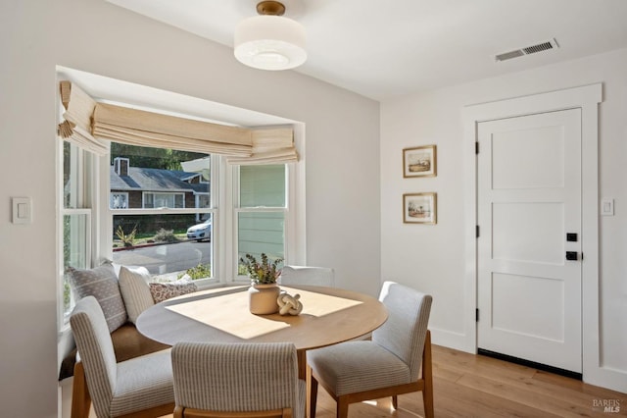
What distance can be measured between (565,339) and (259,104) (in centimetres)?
303

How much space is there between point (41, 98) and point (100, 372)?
135 cm

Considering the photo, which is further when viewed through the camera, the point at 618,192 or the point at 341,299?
the point at 618,192

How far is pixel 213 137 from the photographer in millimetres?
2881

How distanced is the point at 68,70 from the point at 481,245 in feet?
10.9

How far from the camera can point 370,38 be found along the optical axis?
2.46 m

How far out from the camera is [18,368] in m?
1.74

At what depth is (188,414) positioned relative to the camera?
122cm

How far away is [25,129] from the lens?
177 centimetres

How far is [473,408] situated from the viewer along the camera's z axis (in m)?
2.41

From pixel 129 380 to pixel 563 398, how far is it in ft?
9.10

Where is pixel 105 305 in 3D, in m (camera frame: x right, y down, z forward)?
(-1.22, 0.57, 2.14)

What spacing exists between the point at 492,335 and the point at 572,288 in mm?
767

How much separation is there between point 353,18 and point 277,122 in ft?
3.73

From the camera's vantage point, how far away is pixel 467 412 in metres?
2.37

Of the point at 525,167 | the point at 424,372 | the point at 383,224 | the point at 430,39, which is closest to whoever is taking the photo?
the point at 424,372

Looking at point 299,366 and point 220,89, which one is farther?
point 220,89

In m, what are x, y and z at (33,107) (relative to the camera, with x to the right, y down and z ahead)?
(-1.38, -0.50, 1.79)

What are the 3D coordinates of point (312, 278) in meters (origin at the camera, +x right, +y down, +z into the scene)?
(-0.01, 0.52, 2.73)

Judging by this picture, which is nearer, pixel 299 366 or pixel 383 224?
pixel 299 366

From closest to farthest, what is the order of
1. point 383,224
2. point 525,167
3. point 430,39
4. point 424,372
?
point 424,372
point 430,39
point 525,167
point 383,224

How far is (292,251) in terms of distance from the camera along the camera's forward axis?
3.21 m

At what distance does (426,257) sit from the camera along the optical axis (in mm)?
3615
